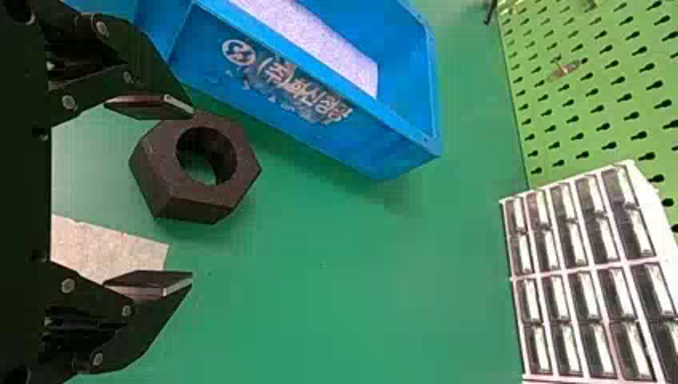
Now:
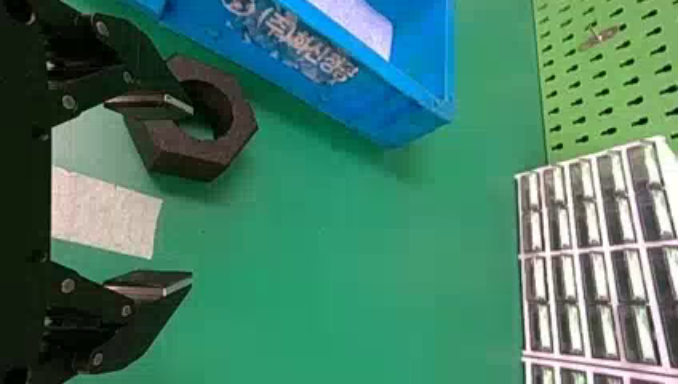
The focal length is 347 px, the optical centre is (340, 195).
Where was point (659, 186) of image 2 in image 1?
[634, 206]
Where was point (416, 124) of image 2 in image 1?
[408, 158]
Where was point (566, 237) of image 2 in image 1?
[554, 258]
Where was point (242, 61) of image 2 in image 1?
[240, 106]
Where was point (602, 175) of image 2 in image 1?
[580, 196]
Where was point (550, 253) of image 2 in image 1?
[540, 274]
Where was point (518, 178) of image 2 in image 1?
[503, 203]
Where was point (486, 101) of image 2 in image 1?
[468, 131]
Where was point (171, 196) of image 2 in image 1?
[178, 240]
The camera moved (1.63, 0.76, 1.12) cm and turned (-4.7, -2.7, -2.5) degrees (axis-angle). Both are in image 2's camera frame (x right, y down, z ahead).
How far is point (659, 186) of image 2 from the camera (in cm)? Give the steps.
In image 1: (634, 206)
Lens distortion: small
Without the rotation = (634, 206) rotated by (4.7, 2.7, 2.5) degrees = (663, 191)
Disparity in y = 191 − 186 = 5 px, too small to triangulate
Depth by eye ≈ 48.3 cm
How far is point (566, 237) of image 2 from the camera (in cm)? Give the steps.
In image 1: (554, 258)
Lens distortion: small
Without the rotation = (554, 258) rotated by (4.7, 2.7, 2.5) degrees = (572, 240)
Disparity in x = 572 − 566 = 6 px, too small to triangulate
Depth by eye ≈ 56.2 cm
